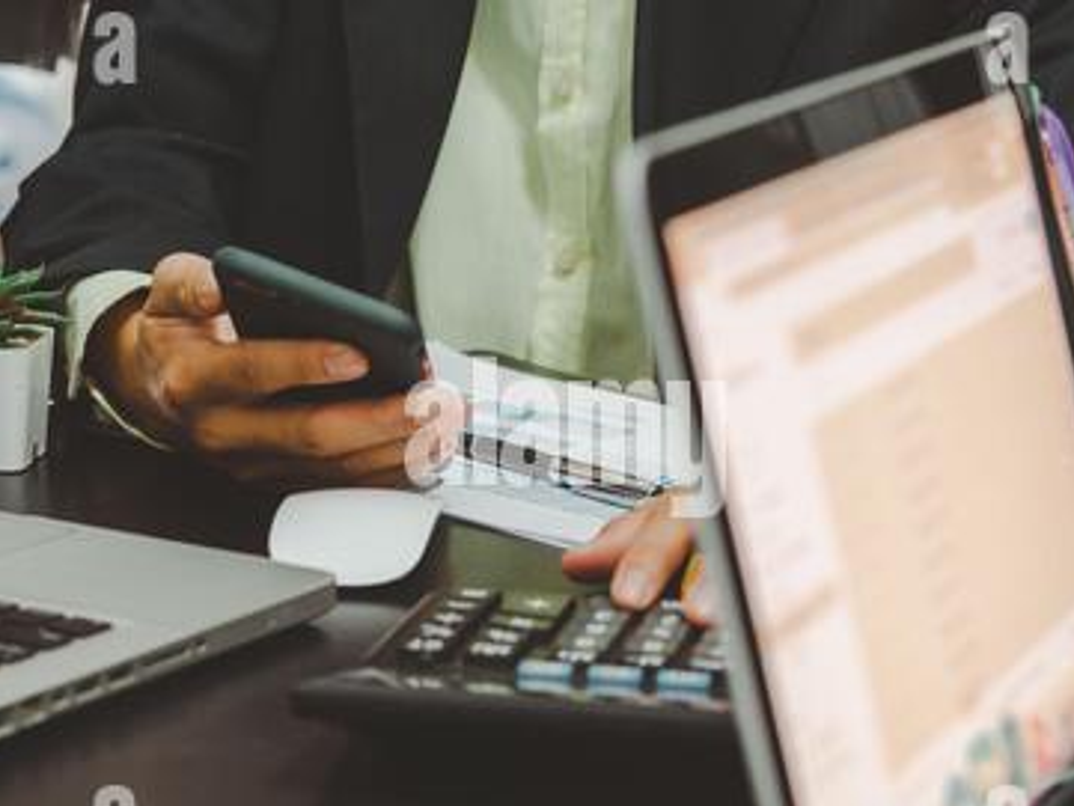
How far away does the black smartphone at (x=322, y=319) sit from the point where this was shot? Reply in plain English.
1.51 meters, roughly.
distance from camera to the black calculator? Reply in plain English.
Maybe 1.26 meters.
distance camera the spot at pixel (x=733, y=382)
Reply in plain English.
It's about 1.02 meters away.
Could you estimate how far the white mouse is from the camera? Reply in plain English.
It's roughly 1.50 meters from the lens.
what's the real distance the spot at pixel (x=894, y=429) to the white mouse at (x=355, y=533)
Reply in plain English.
Roughly 0.47 meters.
